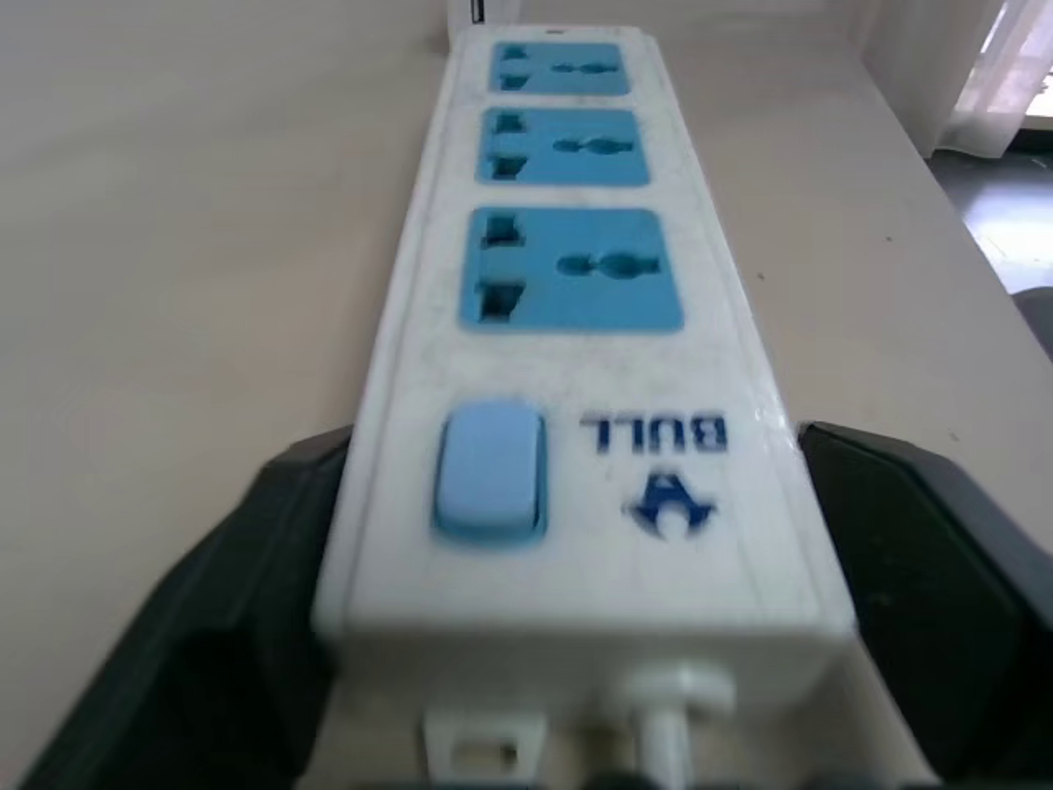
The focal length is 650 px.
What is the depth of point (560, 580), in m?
0.065
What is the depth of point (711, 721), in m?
0.072
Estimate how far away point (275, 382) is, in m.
0.121
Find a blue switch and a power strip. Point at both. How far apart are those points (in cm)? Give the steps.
Blue switch: at (491, 486), depth ≈ 6.9 cm
Power strip: at (579, 530), depth ≈ 6.8 cm
Difference in the image plane ≈ 1.0 cm
Depth difference = 6.9 - 6.8 = 0.1 cm
Distance = √(difference in the image plane² + depth difference²) = √(1.0² + 0.1²) = 1.0 cm
